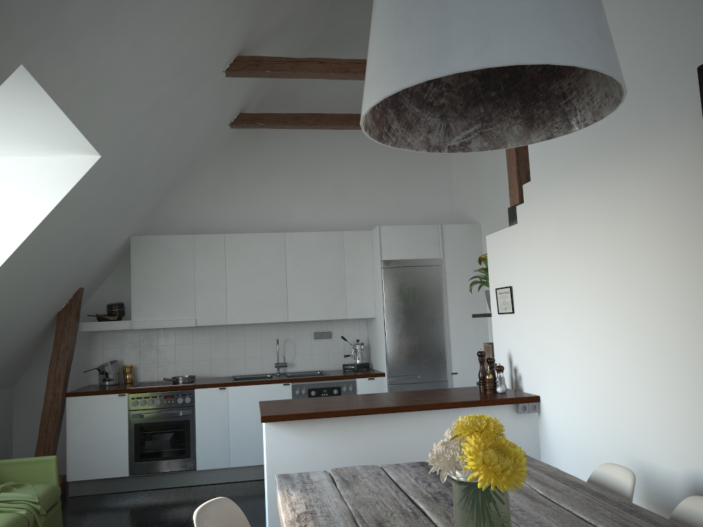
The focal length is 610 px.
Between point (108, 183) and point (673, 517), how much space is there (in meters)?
4.02

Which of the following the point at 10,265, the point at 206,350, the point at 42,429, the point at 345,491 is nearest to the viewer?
the point at 345,491

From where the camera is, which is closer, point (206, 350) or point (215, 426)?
point (215, 426)

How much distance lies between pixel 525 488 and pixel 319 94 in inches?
216

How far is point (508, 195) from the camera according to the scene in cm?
556

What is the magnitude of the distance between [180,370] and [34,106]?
148 inches

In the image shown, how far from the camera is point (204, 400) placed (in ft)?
18.4

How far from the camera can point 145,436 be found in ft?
18.0

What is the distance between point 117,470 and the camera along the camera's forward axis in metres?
5.43

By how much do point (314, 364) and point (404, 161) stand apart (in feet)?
8.19

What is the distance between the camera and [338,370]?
6450mm

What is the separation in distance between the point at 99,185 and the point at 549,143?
3.06 meters

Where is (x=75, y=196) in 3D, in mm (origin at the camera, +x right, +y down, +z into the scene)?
(-1859, -452, 4107)

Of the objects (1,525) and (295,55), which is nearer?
(1,525)

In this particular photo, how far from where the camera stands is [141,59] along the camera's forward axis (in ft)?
11.6

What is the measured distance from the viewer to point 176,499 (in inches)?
202

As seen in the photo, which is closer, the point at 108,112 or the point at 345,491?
the point at 345,491

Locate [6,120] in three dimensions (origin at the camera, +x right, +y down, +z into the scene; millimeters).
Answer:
(-1854, -769, 3271)

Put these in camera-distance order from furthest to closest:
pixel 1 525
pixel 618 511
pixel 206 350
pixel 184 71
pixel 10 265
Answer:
pixel 206 350 > pixel 184 71 > pixel 10 265 > pixel 1 525 > pixel 618 511

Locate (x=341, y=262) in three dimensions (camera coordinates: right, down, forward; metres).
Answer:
(-0.10, -0.01, 6.25)

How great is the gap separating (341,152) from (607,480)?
5.04m

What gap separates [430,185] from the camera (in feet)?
22.9

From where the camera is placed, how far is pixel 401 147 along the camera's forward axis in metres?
1.92
